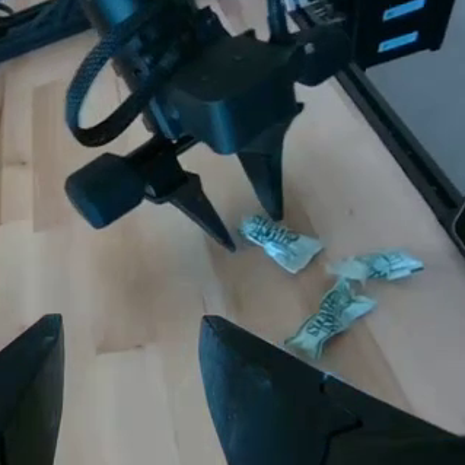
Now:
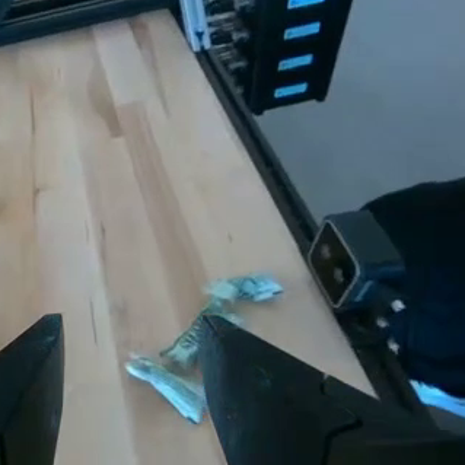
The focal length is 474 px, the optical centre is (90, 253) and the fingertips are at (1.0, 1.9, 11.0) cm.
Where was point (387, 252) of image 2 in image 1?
out of view
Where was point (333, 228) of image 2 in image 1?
out of view
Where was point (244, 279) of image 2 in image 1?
[375, 256]
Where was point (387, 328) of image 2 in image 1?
out of view
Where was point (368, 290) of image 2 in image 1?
out of view
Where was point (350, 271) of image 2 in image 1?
out of view
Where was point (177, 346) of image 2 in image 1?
[302, 332]
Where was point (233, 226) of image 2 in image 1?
[355, 199]
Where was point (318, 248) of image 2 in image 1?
out of view
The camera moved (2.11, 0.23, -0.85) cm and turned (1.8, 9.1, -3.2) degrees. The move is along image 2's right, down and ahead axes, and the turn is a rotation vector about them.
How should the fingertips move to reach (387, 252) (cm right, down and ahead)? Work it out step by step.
In image 1: out of view, so can't triangulate
Depth by eye ~ 25.7 cm
Right of the camera ~ 16.3 cm
Down from the camera ~ 0.0 cm
Offset = (right, down, depth) - fingertips = (16.3, 0.0, 25.7) - (1.0, 1.9, 11.0) = (15.3, -1.9, 14.7) cm
Would closing now pinch that exact spot? no
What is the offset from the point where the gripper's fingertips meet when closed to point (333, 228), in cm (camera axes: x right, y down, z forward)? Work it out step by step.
In image 1: out of view, so can't triangulate
Depth by eye ~ 27.5 cm
Right of the camera = (x - centre x) * depth / focal length = (333 - 90) * 27.5 / 474 = 14.1 cm
Down from the camera = (y - centre y) * depth / focal length = (228 - 253) * 27.5 / 474 = -1.5 cm
Offset = (right, down, depth) - fingertips = (14.1, -1.5, 27.5) - (1.0, 1.9, 11.0) = (13.1, -3.4, 16.5) cm
Would closing now pinch that exact spot? no
